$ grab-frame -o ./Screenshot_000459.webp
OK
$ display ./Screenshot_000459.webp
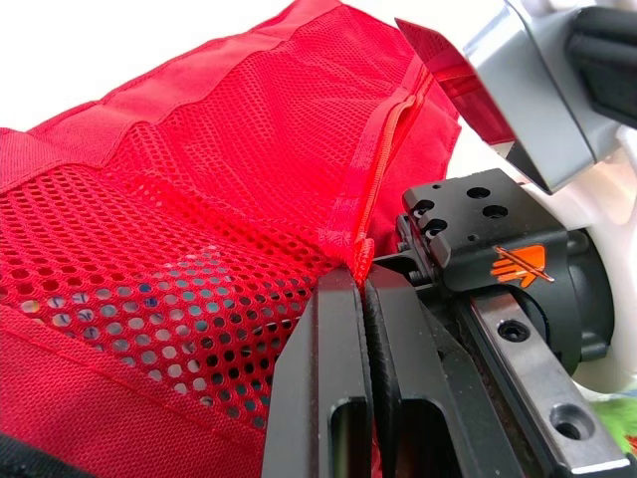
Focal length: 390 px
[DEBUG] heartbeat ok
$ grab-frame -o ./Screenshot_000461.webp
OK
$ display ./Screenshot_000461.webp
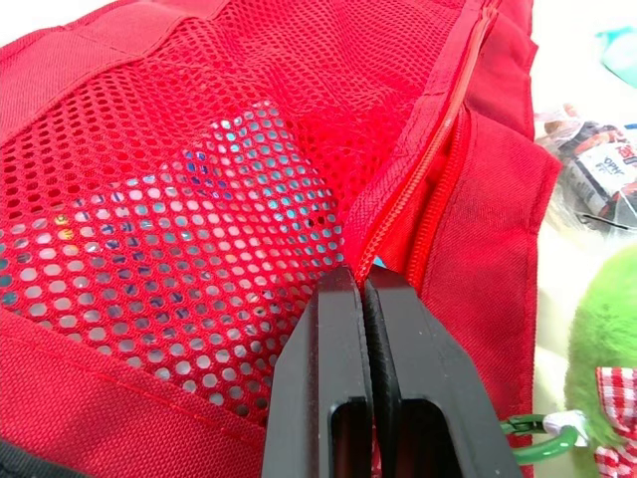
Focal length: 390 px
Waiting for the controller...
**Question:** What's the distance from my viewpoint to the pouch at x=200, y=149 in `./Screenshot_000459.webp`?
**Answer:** 14.4 cm.

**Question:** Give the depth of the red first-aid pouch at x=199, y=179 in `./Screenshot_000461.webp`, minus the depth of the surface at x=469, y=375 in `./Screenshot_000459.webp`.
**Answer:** 4.9 cm.

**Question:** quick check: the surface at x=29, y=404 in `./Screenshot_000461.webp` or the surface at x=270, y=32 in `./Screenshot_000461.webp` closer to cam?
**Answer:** The surface at x=29, y=404 in `./Screenshot_000461.webp`.

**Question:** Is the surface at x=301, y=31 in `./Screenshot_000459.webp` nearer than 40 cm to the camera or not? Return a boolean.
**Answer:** True

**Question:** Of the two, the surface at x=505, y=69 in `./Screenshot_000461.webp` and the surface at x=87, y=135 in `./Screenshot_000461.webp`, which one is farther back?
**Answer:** The surface at x=505, y=69 in `./Screenshot_000461.webp`.

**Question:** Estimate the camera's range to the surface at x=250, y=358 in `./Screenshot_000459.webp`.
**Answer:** 9.5 cm.

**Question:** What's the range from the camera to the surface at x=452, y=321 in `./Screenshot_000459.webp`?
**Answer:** 10.7 cm.

